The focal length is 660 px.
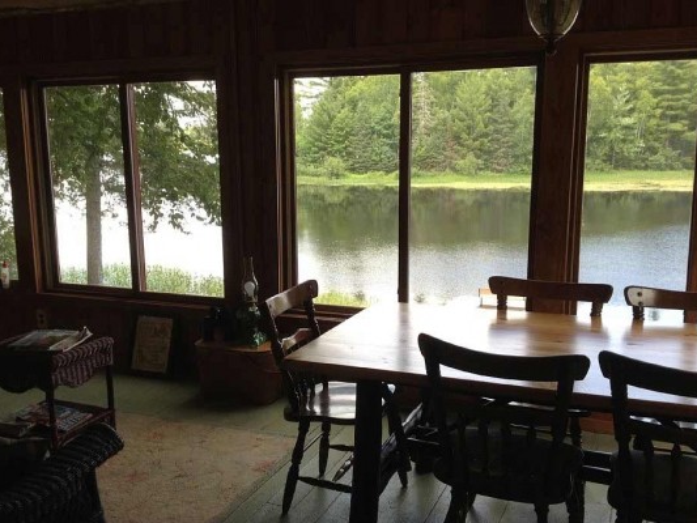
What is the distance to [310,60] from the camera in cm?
380

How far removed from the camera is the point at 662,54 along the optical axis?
10.6ft

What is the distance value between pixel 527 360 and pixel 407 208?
2.11 metres

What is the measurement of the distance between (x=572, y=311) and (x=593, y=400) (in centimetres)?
175

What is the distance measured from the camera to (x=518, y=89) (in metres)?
3.50

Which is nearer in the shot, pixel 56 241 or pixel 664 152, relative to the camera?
pixel 664 152

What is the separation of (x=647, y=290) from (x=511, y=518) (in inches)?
41.7

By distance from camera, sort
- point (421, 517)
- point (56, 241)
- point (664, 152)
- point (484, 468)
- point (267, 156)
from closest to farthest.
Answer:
point (484, 468) < point (421, 517) < point (664, 152) < point (267, 156) < point (56, 241)

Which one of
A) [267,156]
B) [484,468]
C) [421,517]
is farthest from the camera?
[267,156]

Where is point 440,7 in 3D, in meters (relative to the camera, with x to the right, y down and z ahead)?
(0.48, -1.35, 3.51)

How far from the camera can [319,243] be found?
4.11 meters

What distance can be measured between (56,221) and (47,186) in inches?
10.2

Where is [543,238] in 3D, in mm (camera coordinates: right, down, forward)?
(1027, -121, 3495)

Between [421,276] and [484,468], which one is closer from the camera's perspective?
[484,468]

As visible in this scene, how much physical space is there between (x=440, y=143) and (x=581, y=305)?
118 cm

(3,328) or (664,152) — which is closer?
(664,152)

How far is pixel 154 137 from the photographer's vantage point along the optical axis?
4341mm

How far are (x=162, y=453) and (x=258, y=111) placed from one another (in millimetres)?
2010

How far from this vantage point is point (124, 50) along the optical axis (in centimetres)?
420

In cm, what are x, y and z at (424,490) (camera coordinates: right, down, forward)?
(33, 99, 285)

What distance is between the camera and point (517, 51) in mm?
3401

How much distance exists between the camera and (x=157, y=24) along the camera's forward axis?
4100 mm

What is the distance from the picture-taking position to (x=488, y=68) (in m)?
3.54
